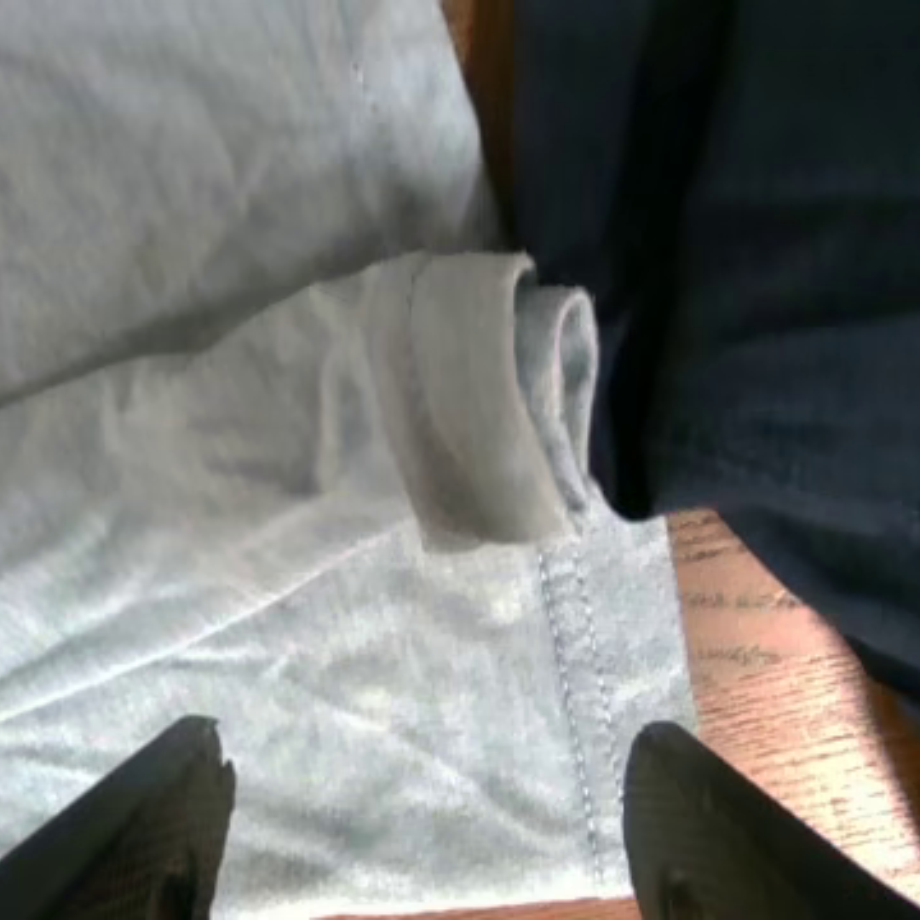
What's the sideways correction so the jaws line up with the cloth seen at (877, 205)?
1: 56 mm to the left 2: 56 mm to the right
2: 56 mm to the right
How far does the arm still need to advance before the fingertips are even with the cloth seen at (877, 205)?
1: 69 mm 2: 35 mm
2: 35 mm
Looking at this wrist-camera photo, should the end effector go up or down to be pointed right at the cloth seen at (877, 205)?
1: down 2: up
2: up
